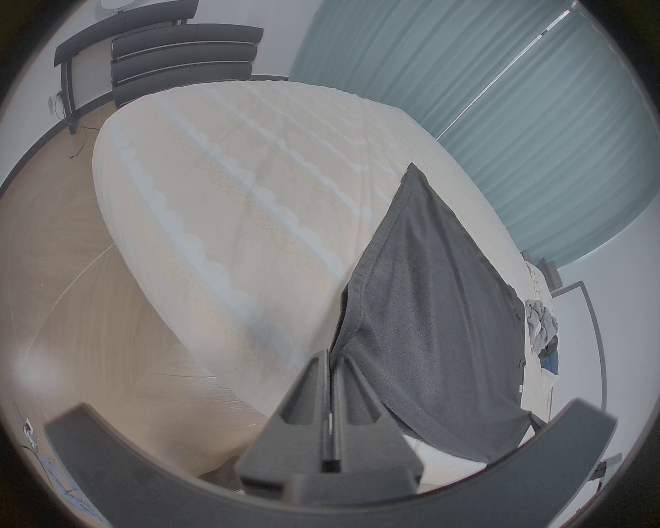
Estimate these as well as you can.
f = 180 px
How far from the camera would you say the surface at (320,336) is? Roughly is fine.
Answer: 12 centimetres
Is the surface at (455,355) nearer the camera than the surface at (216,336), or is it the reverse?
Answer: the surface at (216,336)
How far does the surface at (375,129) sit from the surface at (455,355)? Roughly is fine.
Answer: 49 centimetres
Depth-wise, which is further back, the surface at (309,197) or the surface at (433,140)?
Answer: the surface at (433,140)
Camera distance of the surface at (245,371)? Roughly is fine.
Answer: 10 centimetres
Determine whether the surface at (375,129) is positioned at a distance of less than 90 centimetres from the camera. True or false?
Answer: true
